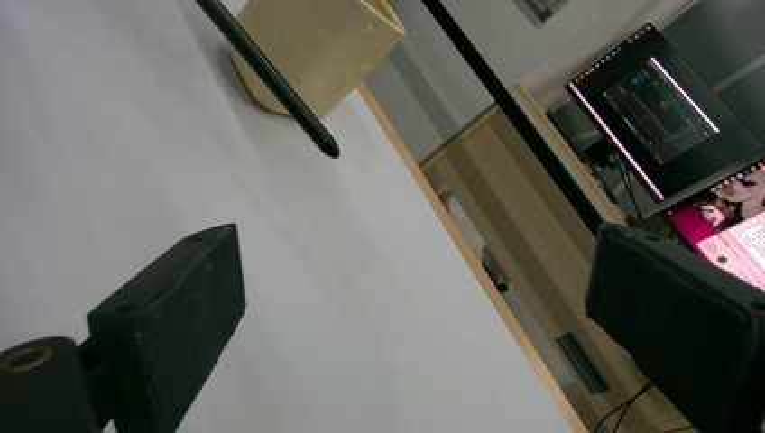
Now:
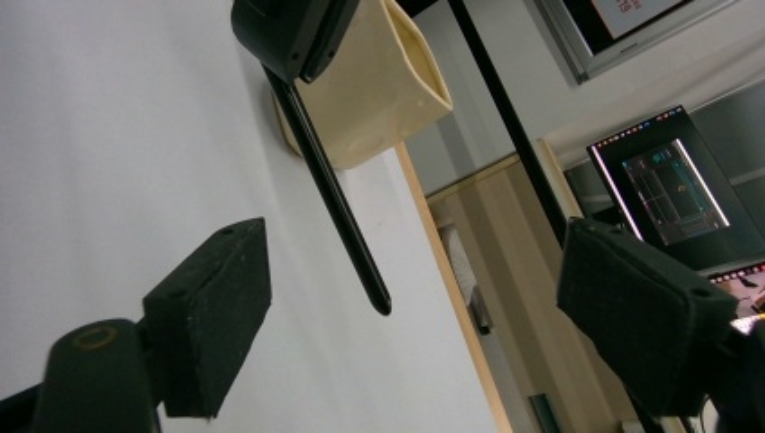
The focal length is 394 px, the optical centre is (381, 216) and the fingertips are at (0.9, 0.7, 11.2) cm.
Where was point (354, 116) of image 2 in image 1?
[310, 53]
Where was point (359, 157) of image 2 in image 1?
[328, 102]
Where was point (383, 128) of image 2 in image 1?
[341, 65]
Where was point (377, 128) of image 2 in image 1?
[336, 66]
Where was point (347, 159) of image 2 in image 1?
[316, 105]
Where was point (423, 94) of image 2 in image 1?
[370, 18]
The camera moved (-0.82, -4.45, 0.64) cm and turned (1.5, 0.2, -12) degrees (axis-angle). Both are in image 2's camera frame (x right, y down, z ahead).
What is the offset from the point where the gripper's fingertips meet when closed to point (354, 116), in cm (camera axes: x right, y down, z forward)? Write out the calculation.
Match in image 1: (310, 53)
Lens distortion: small
With the camera's turn undone = (310, 53) rotated by (-1.5, -0.2, 12) degrees = (343, 54)
Parallax in y = 54 − 116 = -62 px
Pixels from centre = 54 − 216 = -162 px
Depth = (focal length × move down − pixels from centre × move ahead) ÷ parallax = (394 × (-4.45) − (-162) × 0.64) ÷ (-62) = (-1753.3 − (-103.68)) ÷ (-62) = -1649.62 ÷ (-62) = 26.6 cm
Right of the camera = (x − centre x) × depth ÷ focal length = (354 − 381) × 26.6 ÷ 394 = -1.8 cm
Down from the camera = (y − centre y) × depth ÷ focal length = (116 − 216) × 26.6 ÷ 394 = -6.8 cm
From the fingertips = (right, down, depth) − fingertips = (-1.8, -6.8, 26.6) − (0.9, 0.7, 11.2) = (-2.7, -7.5, 15.4) cm
Between the fingers? no
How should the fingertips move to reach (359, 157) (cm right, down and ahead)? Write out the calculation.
Match in image 1: (328, 102)
Lens distortion: small
With the camera's turn undone = (328, 102) rotated by (-1.5, -0.2, 12) degrees = (351, 104)
Parallax in y = 104 − 157 = -53 px
Pixels from centre = 104 − 216 = -112 px
Depth = (focal length × move down − pixels from centre × move ahead) ÷ parallax = (394 × (-4.45) − (-112) × 0.64) ÷ (-53) = (-1753.3 − (-71.68)) ÷ (-53) = -1681.62 ÷ (-53) = 31.7 cm
Right of the camera = (x − centre x) × depth ÷ focal length = (359 − 381) × 31.7 ÷ 394 = -1.8 cm
Down from the camera = (y − centre y) × depth ÷ focal length = (157 − 216) × 31.7 ÷ 394 = -4.7 cm
From the fingertips = (right, down, depth) − fingertips = (-1.8, -4.7, 31.7) − (0.9, 0.7, 11.2) = (-2.7, -5.4, 20.5) cm
Between the fingers? no
